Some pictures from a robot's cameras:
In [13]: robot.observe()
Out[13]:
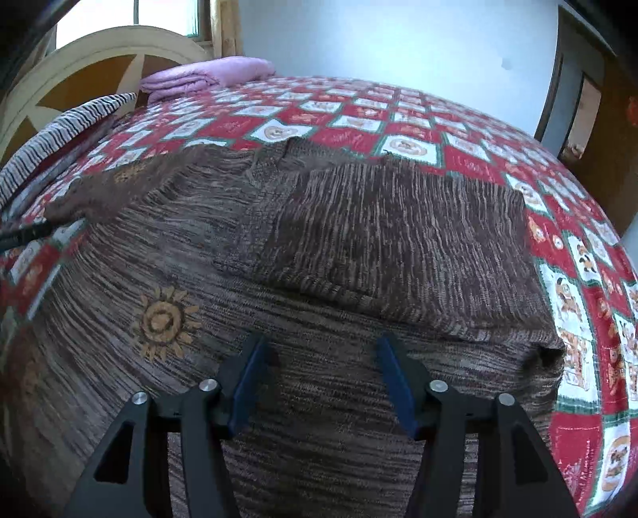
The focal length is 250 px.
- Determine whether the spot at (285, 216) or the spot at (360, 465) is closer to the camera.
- The spot at (360, 465).
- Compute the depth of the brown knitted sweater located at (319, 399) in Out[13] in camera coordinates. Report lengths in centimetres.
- Around 9.8 cm.
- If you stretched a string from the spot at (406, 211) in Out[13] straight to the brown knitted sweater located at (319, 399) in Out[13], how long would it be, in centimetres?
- Around 14.5 cm.
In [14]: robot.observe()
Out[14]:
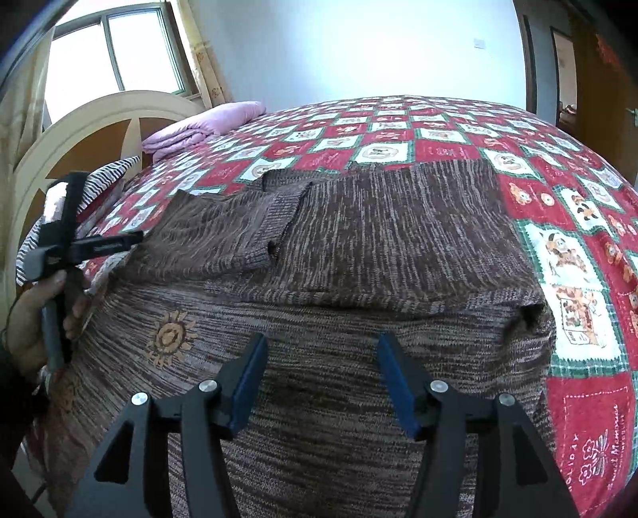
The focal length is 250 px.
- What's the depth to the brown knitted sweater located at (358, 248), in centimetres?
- Around 16.6 cm.
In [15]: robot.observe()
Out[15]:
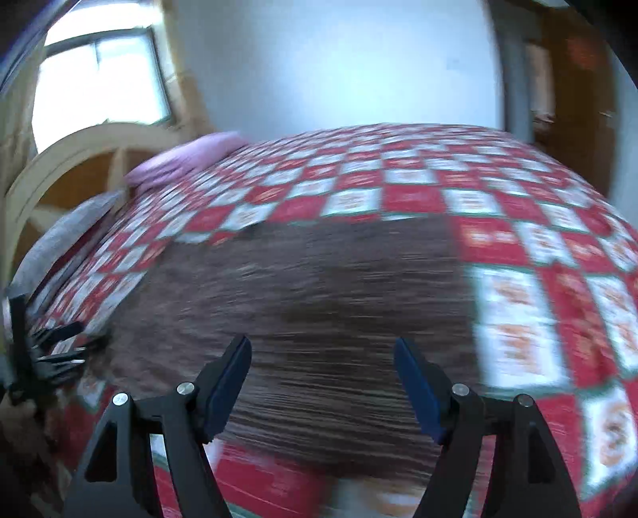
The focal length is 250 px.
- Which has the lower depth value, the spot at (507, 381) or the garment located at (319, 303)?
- The spot at (507, 381).
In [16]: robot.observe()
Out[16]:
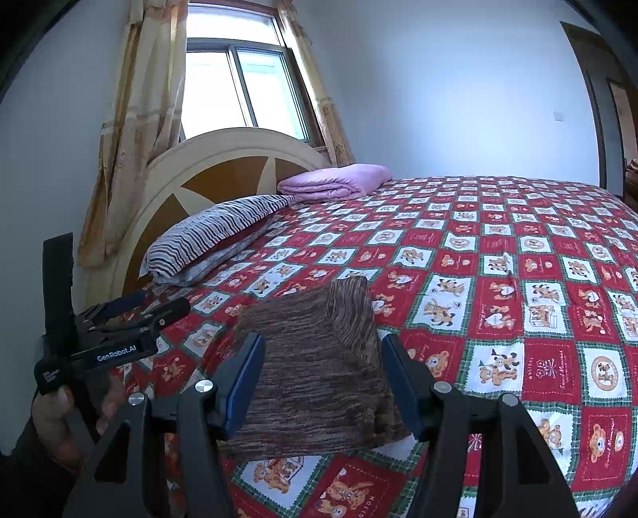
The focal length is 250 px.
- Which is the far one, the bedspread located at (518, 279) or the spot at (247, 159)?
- The spot at (247, 159).
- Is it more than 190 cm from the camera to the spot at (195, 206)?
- No.
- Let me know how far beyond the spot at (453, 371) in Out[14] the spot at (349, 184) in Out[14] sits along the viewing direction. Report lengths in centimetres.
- Around 13.0 cm.
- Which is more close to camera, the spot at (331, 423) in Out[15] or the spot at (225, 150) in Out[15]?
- The spot at (331, 423) in Out[15].
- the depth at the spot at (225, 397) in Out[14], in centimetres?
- Around 6.8 cm.
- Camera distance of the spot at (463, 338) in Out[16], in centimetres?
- Around 26.8 cm.
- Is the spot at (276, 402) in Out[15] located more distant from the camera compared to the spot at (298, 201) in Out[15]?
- No.
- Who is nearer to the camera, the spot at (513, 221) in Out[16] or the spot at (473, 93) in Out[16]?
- The spot at (513, 221) in Out[16].
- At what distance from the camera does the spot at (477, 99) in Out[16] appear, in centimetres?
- Around 130.7 cm.
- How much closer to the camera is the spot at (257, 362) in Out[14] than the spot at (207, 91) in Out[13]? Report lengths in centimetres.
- 57.1 cm.
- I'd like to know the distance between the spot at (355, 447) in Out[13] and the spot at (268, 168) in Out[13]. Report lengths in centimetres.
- Around 23.5 cm.
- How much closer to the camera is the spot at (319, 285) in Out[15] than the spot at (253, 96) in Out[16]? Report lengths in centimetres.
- 106.5 cm.
